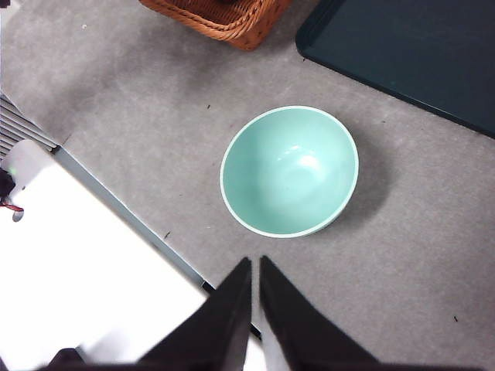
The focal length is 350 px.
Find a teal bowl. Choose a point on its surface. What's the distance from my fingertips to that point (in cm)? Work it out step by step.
Where the fingertips would meet: at (256, 268), depth ≈ 12.3 cm
Teal bowl: at (289, 168), depth ≈ 34.4 cm
Forward = object depth - fingertip depth = 34.4 - 12.3 = 22.1 cm
Right of the fingertips ≈ 3.5 cm
Down from the fingertips ≈ -4.6 cm
Total distance = √(forward² + right² + down²) = √(22.1² + 3.5² + (-4.6)²) = 22.8 cm
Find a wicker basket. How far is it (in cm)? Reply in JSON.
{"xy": [240, 22], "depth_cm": 36.0}
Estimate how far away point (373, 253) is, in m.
0.30
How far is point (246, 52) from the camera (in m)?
0.42
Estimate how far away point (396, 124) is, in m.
0.33
